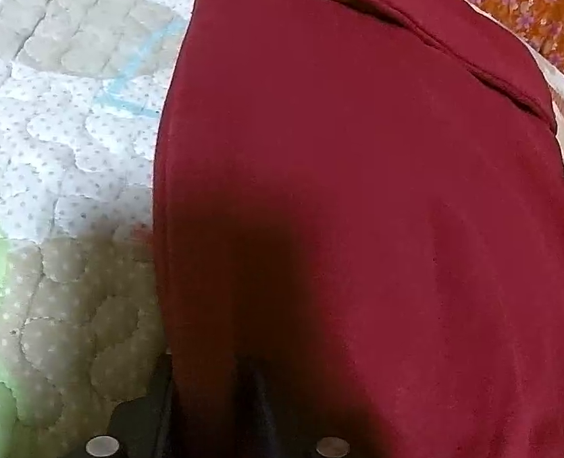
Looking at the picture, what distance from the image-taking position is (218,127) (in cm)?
16.5

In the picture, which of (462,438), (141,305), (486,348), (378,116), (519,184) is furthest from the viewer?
(519,184)

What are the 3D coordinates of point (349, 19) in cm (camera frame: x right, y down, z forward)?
(5.3, -15.0, 27.1)

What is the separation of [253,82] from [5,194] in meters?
0.121

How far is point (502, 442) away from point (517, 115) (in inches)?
10.72

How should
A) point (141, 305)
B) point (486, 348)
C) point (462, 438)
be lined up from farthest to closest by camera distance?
1. point (486, 348)
2. point (462, 438)
3. point (141, 305)

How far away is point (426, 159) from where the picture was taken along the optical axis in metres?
0.219

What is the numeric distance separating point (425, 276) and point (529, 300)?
91 mm

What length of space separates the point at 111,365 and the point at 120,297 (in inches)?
0.89

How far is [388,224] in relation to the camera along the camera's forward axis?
7.12 inches

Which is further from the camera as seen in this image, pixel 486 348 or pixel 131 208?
pixel 486 348

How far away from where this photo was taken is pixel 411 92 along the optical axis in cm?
24.8

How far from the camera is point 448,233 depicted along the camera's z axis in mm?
196

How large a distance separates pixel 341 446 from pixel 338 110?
168 millimetres

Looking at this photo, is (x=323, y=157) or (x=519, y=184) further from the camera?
(x=519, y=184)

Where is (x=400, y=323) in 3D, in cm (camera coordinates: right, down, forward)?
(4.9, 3.7, 16.0)

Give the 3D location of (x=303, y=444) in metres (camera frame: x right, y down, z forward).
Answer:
(0.006, 0.043, 0.077)

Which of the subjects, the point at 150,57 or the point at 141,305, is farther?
the point at 150,57

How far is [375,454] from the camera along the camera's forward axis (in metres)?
0.130

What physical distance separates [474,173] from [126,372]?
8.64 inches

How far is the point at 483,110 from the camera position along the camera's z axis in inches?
11.23

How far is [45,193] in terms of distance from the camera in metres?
0.129

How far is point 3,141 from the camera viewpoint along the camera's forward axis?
131mm
